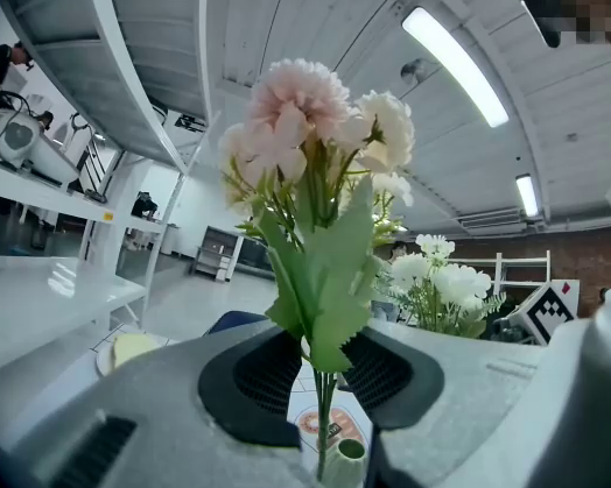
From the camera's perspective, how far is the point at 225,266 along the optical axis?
4189 mm

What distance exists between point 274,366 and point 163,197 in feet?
17.878

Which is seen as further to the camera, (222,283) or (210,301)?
(222,283)

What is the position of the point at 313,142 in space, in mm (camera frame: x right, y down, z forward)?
(4, -57, 90)

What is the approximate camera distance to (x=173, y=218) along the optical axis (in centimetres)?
386.9

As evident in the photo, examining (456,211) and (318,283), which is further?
(456,211)

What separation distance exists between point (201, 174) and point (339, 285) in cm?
517.0

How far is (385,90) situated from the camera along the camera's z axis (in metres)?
1.332

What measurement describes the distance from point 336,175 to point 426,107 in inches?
89.90

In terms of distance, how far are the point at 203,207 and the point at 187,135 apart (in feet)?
5.994

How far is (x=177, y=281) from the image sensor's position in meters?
3.081

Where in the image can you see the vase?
[348, 464]

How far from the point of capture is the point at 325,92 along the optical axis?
0.078 metres

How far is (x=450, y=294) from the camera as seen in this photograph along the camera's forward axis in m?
0.182

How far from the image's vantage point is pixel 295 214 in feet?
0.324

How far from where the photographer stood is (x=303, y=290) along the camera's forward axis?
9.1 centimetres

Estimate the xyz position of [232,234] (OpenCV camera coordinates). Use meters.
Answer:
(-1.851, -0.221, 4.326)

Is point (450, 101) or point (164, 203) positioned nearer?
point (450, 101)
